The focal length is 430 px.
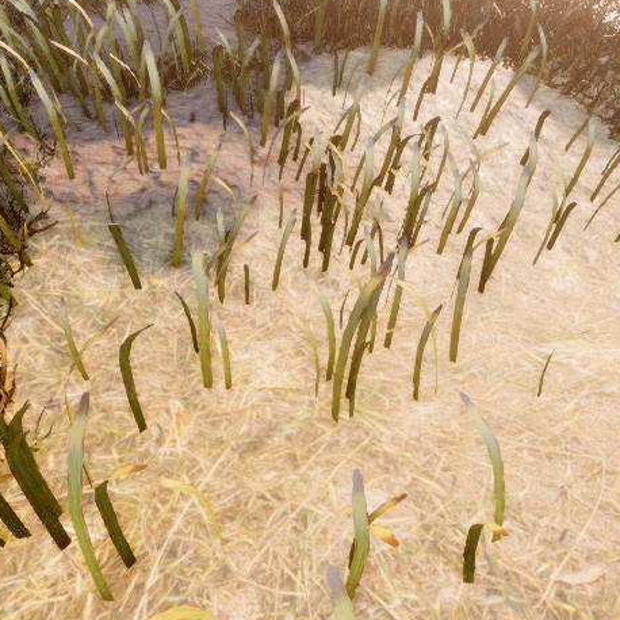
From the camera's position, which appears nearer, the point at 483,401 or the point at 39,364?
the point at 483,401

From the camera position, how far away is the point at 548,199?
548 cm

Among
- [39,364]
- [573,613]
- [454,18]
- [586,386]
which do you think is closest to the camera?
[573,613]

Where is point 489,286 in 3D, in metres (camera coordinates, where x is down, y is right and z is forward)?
(-0.22, 1.82, 4.32)

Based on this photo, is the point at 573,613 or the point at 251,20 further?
the point at 251,20

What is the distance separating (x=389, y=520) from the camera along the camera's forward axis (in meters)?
2.09

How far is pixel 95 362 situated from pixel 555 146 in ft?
20.5

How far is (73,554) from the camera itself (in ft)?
6.50

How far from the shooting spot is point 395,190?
538 centimetres

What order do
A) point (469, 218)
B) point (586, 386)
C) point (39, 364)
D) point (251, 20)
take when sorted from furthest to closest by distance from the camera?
point (251, 20) > point (469, 218) > point (39, 364) > point (586, 386)

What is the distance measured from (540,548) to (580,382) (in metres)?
1.43

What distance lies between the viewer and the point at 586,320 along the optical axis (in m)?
3.82

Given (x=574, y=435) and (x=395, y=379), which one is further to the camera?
(x=395, y=379)

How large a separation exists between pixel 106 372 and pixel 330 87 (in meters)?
4.99

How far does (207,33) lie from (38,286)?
5.68 metres

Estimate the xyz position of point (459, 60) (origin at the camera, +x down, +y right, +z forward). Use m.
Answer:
(-3.47, 2.13, 6.35)

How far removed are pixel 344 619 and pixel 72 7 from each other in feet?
24.0

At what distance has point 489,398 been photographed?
114 inches

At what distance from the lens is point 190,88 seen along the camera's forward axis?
5899mm

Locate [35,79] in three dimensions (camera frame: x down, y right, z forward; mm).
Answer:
(-1913, -2290, 3966)

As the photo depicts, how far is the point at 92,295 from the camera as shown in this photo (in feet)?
12.1

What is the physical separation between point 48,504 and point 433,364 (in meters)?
2.61

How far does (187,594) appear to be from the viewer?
1.81 meters
